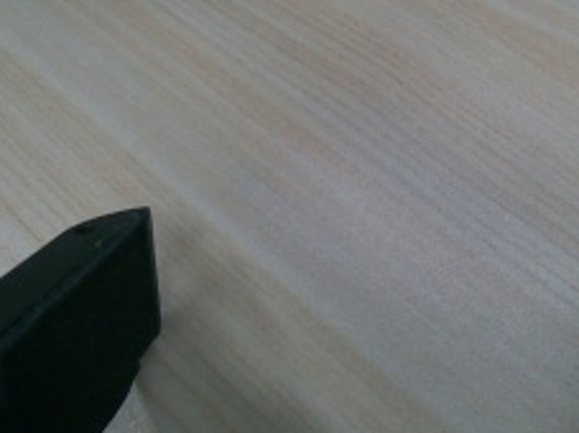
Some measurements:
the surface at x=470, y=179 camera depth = 0.11 m
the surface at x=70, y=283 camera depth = 0.06 m
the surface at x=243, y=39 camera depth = 0.13 m
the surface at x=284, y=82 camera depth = 0.12 m
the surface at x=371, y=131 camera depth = 0.12 m
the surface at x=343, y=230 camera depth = 0.11 m
